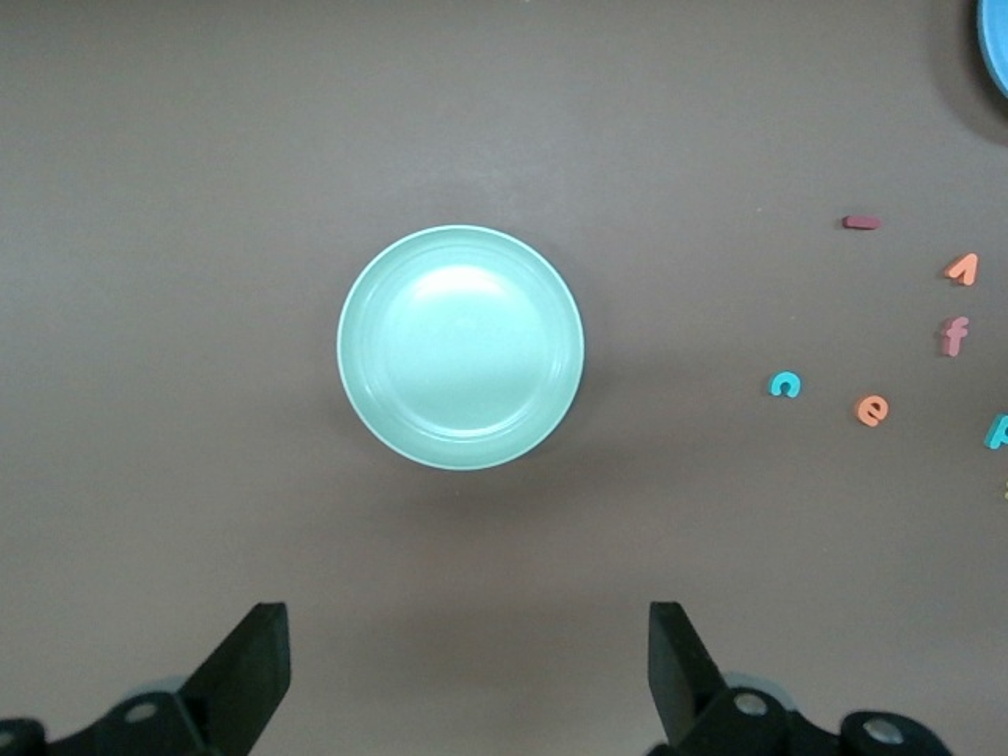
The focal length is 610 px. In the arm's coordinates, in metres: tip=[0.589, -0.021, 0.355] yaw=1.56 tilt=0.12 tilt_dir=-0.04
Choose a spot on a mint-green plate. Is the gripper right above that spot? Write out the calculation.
Mint-green plate: at (460, 337)
Where the gripper would land: (497, 371)
Gap right in the picture ~ -0.030 m
Gap up in the picture ~ 0.030 m
Picture right, in the arm's axes = (cos(yaw), sin(yaw)) = (cos(1.56), sin(1.56)) = (0.011, 1.000)
Picture up, in the arm's axes = (-sin(yaw), cos(yaw)) = (-1.000, 0.011)
Move = gap right * picture right + gap up * picture up = -0.030 * (0.011, 1.000) + 0.030 * (-1.000, 0.011) = (-0.030, -0.030) m
Goal = tip + move = (0.589, -0.021) + (-0.030, -0.030) = (0.559, -0.051) m
Length of the move = sqrt((-0.030)**2 + (-0.030)**2) = 0.042 m
Lined up (within 0.02 m)? 0.042 >= 0.02, so no
